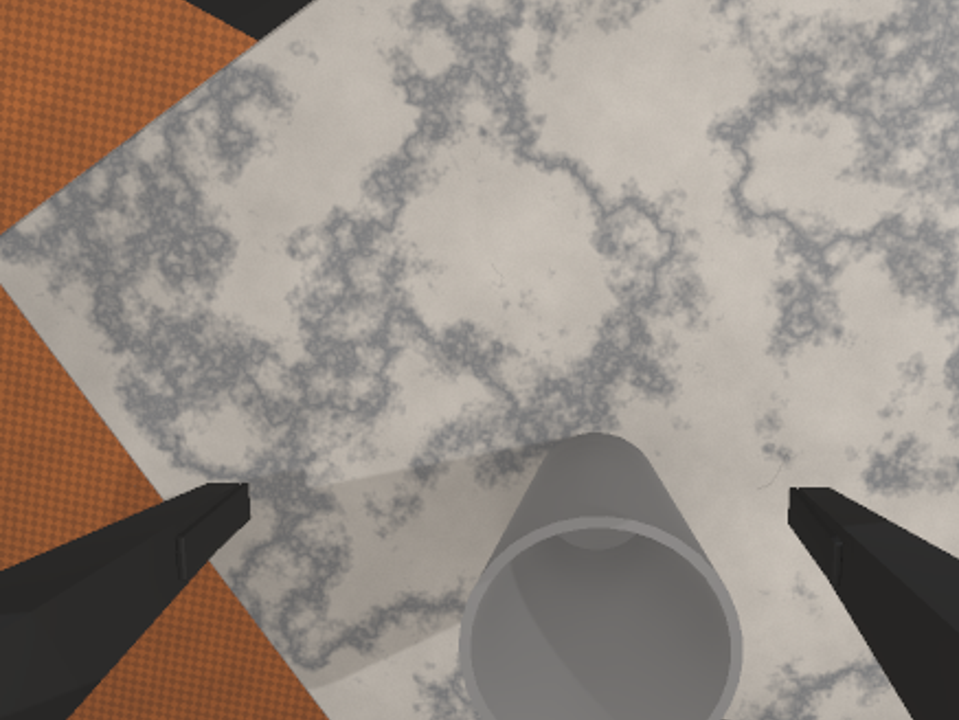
I want to know the distance between the gripper fingertips and the cup. (in m)
About 0.125 m
From what the wrist cam shows, up or down to be dead-on the spot at pixel [20, 288]?
Up
Do you need to move left to be aligned with the spot at pixel [907, 391]?
No
Calculate the gripper-frame translation, excluding approach, that aligns the gripper with the spot at pixel [389, 642]. (in m)
Left by 0.065 m, down by 0.119 m
In gripper-forward terms, how far away is the spot at pixel [907, 391] from the tips? (in m)
About 0.137 m
Could you tell me how far to the left or right the spot at pixel [20, 288] is from the fingers? (in m)
Left by 0.208 m
